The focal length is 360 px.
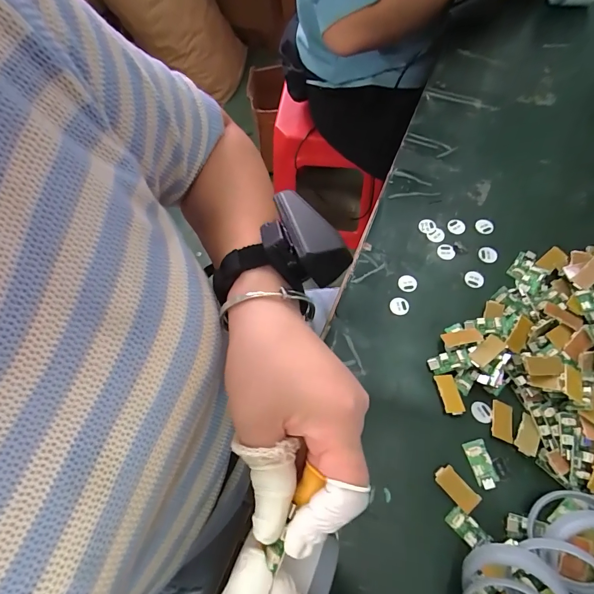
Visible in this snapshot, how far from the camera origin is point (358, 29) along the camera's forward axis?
53.6 cm

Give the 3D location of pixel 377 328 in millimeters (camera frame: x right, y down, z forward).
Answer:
(72, 29, 327)

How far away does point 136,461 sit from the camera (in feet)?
0.597

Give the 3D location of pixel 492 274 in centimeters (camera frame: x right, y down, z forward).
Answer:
(18.9, -2.2, 35.1)

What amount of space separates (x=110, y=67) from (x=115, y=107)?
2.1 cm

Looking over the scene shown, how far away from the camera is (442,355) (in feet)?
1.007

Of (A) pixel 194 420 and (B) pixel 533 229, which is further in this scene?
(B) pixel 533 229

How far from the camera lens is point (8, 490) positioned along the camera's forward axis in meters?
0.152

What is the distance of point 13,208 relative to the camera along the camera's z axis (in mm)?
153

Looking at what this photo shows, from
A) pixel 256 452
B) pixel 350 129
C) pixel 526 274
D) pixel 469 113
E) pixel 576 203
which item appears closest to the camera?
pixel 256 452

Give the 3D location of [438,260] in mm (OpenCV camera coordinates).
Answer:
(139, -36, 358)

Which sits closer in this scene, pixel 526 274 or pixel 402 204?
pixel 526 274

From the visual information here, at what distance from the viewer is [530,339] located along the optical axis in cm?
30.9

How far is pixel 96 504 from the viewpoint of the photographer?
16.9 centimetres

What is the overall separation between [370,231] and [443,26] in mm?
474

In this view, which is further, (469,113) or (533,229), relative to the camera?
(469,113)

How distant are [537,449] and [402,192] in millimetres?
268

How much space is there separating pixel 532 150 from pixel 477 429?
1.052 ft

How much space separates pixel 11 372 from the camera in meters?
0.155

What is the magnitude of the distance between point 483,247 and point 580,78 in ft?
1.113

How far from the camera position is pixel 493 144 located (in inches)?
16.50

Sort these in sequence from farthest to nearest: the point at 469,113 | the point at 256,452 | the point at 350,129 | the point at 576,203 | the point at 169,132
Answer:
the point at 350,129 > the point at 469,113 > the point at 576,203 > the point at 169,132 > the point at 256,452

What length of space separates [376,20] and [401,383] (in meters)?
0.556
